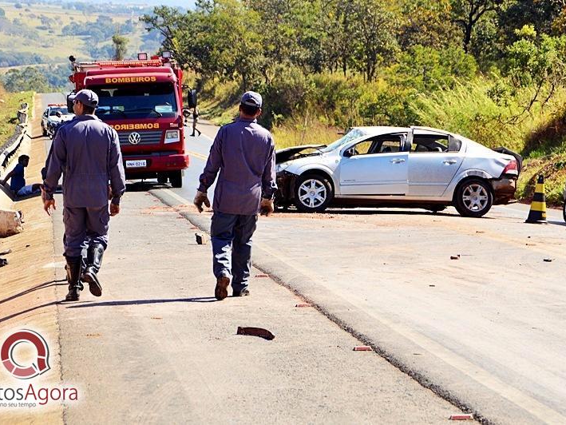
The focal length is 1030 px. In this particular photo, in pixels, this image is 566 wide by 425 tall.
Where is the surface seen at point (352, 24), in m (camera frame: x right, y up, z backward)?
(3.79, 10.25, -55.96)

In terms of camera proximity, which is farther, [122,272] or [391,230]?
[391,230]

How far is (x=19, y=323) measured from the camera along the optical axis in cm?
886

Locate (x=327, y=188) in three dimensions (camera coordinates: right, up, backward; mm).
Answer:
(803, 437, -18426)

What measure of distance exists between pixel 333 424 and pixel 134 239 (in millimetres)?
9060

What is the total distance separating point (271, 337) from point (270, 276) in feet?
10.3

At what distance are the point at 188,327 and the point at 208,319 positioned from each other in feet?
1.22

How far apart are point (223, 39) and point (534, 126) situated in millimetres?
49747

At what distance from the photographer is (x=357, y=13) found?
5480 centimetres

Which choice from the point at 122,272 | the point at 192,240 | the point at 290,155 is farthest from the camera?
the point at 290,155

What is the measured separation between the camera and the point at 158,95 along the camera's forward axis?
23002 mm

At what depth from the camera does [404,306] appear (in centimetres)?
918

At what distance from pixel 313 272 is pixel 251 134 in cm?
224

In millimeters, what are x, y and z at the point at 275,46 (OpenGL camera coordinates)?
(-476, 10976, -67998)

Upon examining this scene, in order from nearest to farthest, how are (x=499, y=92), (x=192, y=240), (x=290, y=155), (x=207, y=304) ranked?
(x=207, y=304) → (x=192, y=240) → (x=290, y=155) → (x=499, y=92)

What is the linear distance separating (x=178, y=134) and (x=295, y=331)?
15.7 m

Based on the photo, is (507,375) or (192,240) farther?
(192,240)

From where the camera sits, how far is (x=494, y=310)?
9.14 meters

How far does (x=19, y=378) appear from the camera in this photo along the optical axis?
700 cm

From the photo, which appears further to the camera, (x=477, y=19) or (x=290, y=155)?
(x=477, y=19)

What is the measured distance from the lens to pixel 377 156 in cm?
1849

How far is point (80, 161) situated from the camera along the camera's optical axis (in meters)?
9.37

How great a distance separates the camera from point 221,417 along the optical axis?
230 inches
